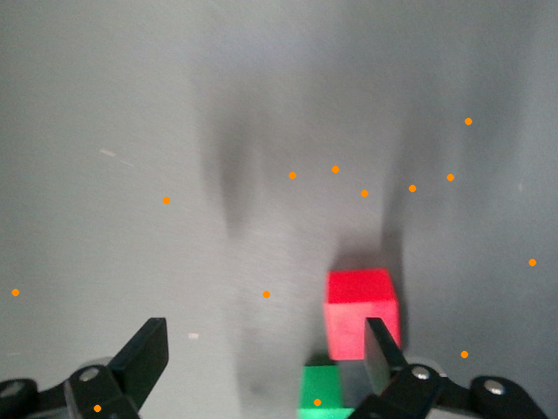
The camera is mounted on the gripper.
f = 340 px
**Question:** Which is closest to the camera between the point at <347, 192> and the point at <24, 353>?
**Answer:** the point at <347, 192>

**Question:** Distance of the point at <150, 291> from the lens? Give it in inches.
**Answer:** 8.4 in

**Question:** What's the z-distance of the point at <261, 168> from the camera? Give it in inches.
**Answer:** 7.3 in

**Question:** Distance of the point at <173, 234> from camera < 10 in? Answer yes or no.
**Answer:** yes

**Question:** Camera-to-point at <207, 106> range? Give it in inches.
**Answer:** 7.1 in

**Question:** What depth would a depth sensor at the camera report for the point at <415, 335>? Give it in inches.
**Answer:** 7.9 in

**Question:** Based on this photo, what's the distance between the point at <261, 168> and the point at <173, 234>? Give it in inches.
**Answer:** 2.7 in

